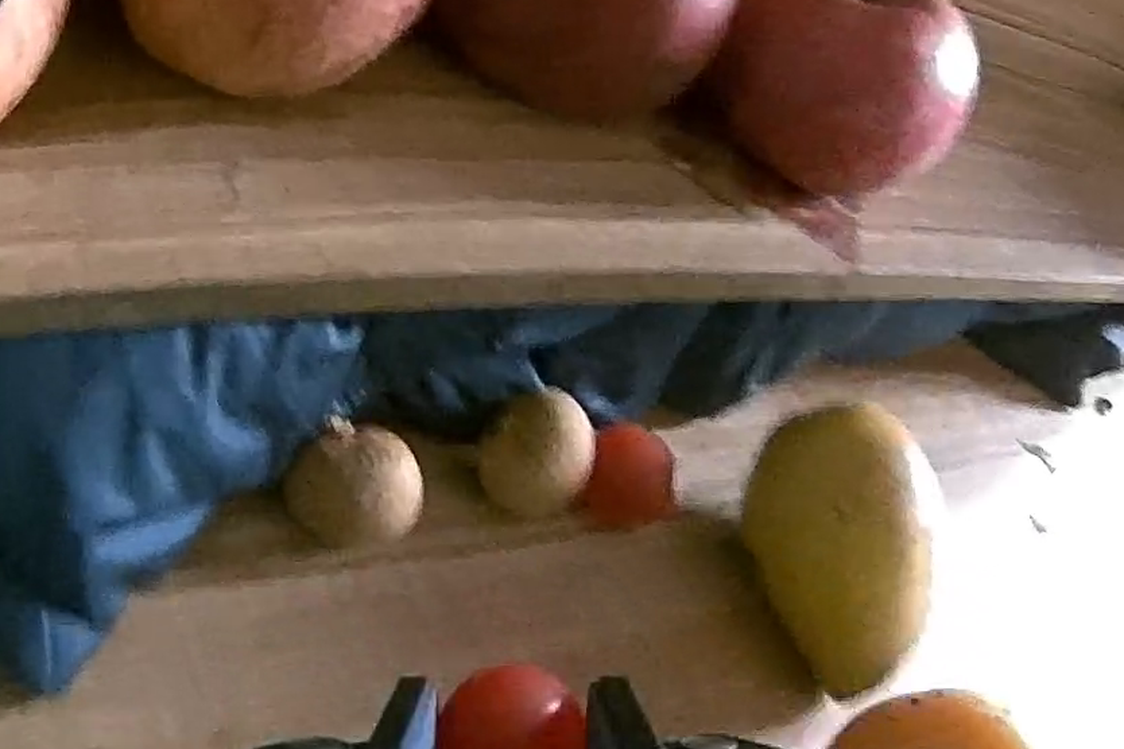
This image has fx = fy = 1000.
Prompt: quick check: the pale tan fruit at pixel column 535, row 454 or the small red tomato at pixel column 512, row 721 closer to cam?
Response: The closer one is the small red tomato.

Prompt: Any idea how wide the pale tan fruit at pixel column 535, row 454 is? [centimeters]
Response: I'd estimate 2.6 centimeters.

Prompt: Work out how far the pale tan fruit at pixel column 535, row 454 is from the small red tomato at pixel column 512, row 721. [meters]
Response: Around 0.101 meters.

